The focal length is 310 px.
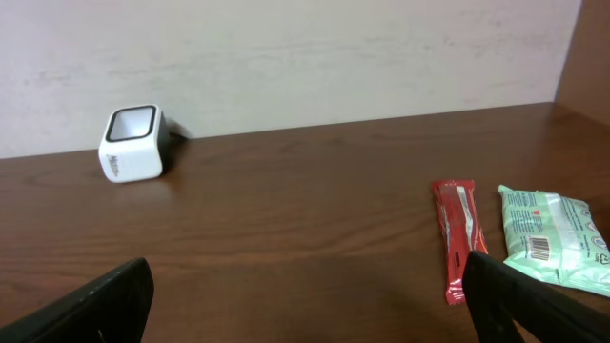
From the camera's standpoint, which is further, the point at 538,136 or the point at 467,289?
the point at 538,136

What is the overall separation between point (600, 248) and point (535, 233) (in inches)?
1.84

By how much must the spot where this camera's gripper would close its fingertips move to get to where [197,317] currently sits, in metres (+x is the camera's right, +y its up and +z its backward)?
(-0.092, -0.096, -0.177)

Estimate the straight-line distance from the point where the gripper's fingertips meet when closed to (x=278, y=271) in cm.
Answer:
22.7

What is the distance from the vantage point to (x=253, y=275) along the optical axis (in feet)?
1.012

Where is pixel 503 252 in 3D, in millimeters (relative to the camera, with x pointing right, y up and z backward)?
(202, -82, -308)

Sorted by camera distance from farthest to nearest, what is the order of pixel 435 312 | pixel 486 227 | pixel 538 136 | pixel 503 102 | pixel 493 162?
1. pixel 503 102
2. pixel 538 136
3. pixel 493 162
4. pixel 486 227
5. pixel 435 312

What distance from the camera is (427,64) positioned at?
588 mm

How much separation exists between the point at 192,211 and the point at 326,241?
7.46 inches

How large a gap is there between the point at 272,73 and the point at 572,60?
22.64 inches

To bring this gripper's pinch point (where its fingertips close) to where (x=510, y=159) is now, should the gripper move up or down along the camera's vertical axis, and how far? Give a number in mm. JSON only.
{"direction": "up", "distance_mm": 51}

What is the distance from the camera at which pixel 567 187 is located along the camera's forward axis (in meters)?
0.390

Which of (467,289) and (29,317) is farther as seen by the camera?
(467,289)

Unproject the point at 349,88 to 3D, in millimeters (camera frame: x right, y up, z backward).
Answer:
(91, 159, -599)

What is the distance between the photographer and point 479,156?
475 mm

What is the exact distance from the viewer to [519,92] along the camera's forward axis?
2.071 ft

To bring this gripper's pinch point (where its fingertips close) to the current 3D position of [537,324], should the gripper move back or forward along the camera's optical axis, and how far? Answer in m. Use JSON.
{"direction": "back", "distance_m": 0.028}

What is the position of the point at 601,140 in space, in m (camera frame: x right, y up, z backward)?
(0.477, 0.047, -0.488)

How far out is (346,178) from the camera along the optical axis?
451mm

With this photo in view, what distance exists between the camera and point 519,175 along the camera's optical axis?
420 mm

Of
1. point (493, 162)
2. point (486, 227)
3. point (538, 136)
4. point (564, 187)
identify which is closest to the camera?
point (486, 227)

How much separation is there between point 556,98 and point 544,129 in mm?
158

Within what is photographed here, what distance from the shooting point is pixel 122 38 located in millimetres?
524

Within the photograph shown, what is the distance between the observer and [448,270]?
27.9 centimetres

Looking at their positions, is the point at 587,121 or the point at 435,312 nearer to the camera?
the point at 435,312

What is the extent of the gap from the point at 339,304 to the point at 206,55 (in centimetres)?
47.2

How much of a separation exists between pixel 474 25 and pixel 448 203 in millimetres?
395
